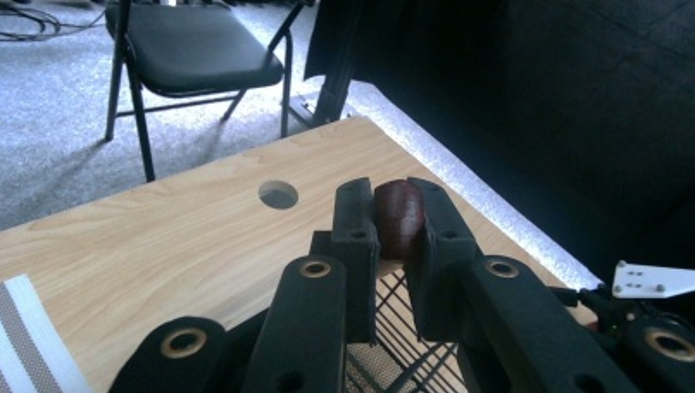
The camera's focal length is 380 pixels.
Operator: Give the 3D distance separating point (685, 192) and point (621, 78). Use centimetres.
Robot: 35.6
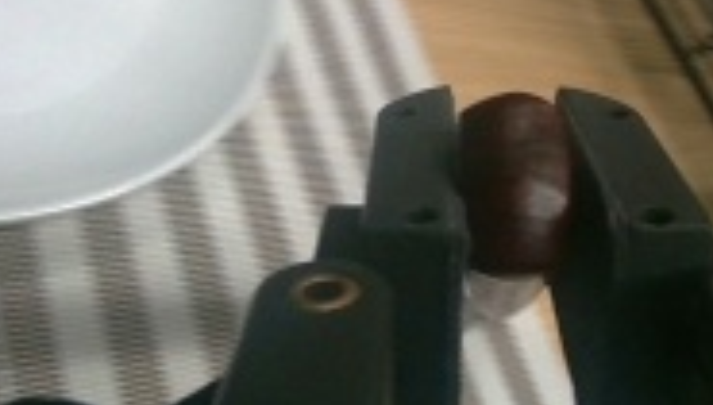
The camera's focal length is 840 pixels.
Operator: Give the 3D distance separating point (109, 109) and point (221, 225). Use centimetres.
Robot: 4.4
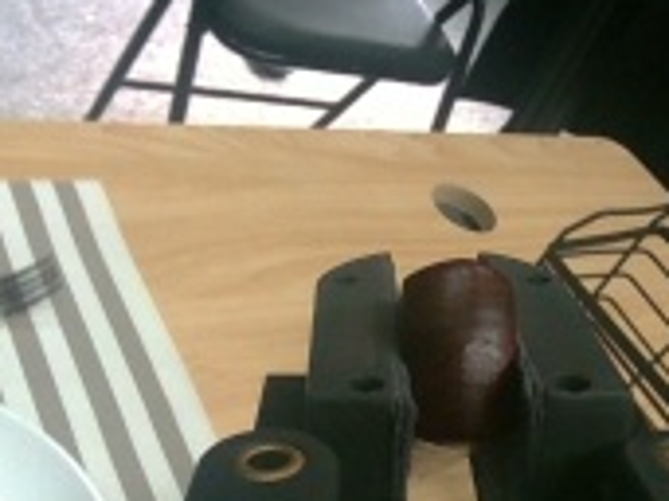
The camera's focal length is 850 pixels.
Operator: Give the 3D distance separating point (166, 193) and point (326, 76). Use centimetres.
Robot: 135.4
